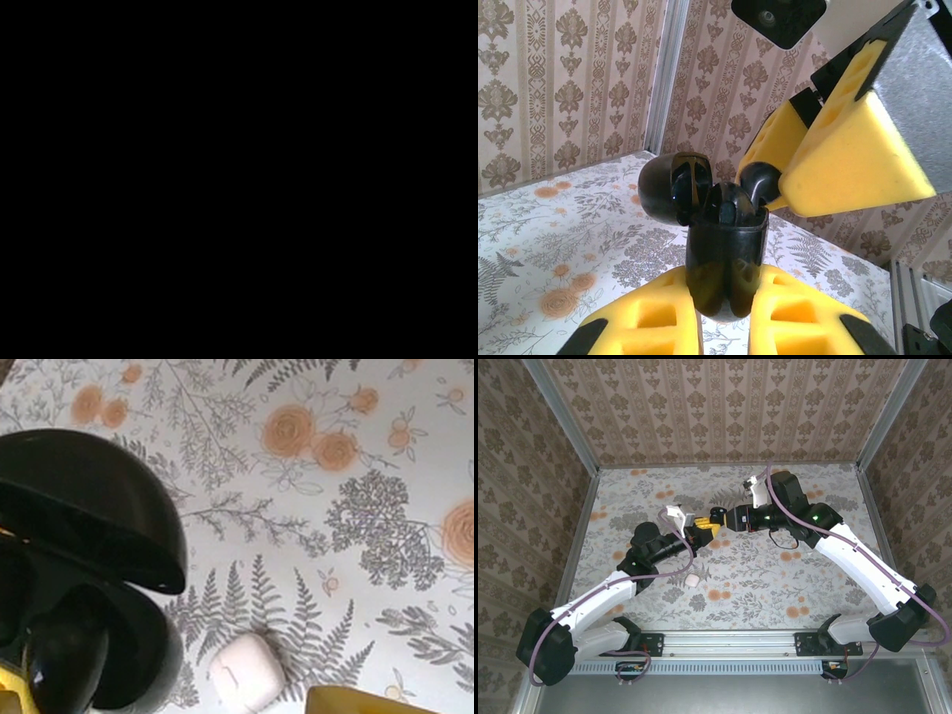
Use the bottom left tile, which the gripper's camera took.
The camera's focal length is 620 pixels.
Question: Can the hand, opened 2 centimetres, get around the white pebble near (248,672)? Return a boolean.
Answer: false

